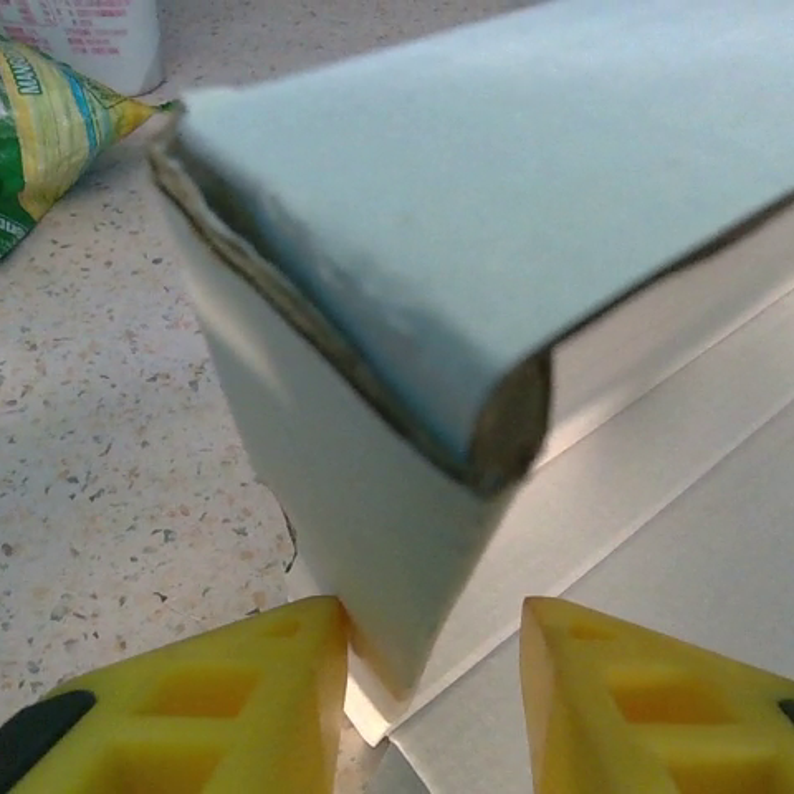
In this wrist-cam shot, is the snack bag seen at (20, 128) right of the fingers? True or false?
False
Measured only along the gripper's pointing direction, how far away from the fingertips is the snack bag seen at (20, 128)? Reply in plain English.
Depth-wise, along the approach, the snack bag seen at (20, 128) lies in front of the fingers by 13.4 centimeters.
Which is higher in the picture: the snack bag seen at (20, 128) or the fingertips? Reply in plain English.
The snack bag seen at (20, 128) is higher in the picture.
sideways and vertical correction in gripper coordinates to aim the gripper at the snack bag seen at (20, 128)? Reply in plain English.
The in-plane displacement from the gripper axis to the snack bag seen at (20, 128) amounts to 12.4 centimeters to the left and 5.8 centimeters up.
